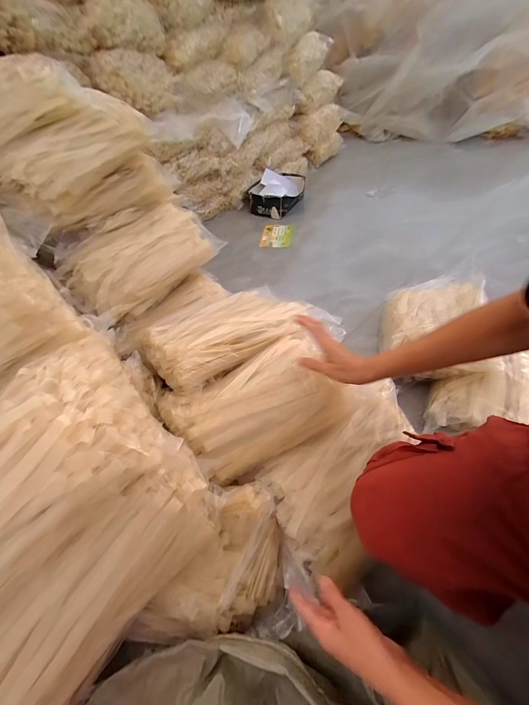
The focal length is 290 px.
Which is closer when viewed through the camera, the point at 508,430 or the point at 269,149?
the point at 508,430

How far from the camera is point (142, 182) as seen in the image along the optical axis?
812mm

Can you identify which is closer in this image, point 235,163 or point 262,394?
point 262,394

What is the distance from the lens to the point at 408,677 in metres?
0.28

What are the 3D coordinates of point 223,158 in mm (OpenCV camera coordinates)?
(-200, -958, 1421)

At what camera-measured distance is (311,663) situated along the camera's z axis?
41.1 cm

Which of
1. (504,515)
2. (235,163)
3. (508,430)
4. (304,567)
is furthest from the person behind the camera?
(235,163)

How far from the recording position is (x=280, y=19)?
60.72 inches

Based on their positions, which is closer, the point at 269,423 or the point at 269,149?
the point at 269,423

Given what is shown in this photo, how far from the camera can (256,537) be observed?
18.83 inches

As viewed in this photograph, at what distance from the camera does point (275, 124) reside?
1.58 metres

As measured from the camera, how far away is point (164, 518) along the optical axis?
0.42 meters

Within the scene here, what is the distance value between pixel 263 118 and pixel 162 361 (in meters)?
1.57

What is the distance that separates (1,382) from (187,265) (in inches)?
18.71

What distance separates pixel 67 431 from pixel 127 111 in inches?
31.19

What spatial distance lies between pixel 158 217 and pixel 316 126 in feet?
4.94

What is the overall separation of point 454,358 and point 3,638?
670 mm

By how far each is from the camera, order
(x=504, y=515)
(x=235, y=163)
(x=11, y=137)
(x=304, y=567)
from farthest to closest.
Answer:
1. (x=235, y=163)
2. (x=11, y=137)
3. (x=304, y=567)
4. (x=504, y=515)

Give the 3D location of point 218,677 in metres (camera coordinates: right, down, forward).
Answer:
(-0.066, 0.464, 0.411)

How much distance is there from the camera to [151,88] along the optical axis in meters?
1.13

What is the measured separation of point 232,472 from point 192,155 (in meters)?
1.40

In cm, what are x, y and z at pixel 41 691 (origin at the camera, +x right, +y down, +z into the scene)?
(-27.1, 41.1, 35.0)

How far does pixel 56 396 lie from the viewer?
1.196 ft
